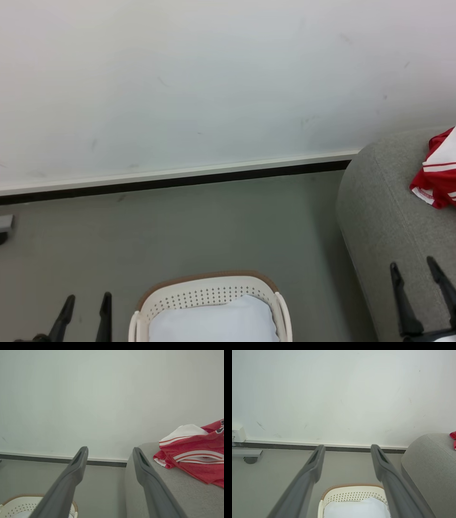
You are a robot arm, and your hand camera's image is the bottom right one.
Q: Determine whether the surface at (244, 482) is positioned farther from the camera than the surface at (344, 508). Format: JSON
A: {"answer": true}
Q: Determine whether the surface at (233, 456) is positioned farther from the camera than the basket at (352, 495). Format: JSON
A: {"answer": true}
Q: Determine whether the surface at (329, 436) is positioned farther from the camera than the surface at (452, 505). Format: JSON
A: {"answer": true}
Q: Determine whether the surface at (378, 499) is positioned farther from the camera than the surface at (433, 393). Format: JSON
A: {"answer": false}
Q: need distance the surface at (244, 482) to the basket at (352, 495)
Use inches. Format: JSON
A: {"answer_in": 21.2}
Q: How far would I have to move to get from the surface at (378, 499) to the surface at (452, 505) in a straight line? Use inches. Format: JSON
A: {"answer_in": 10.7}
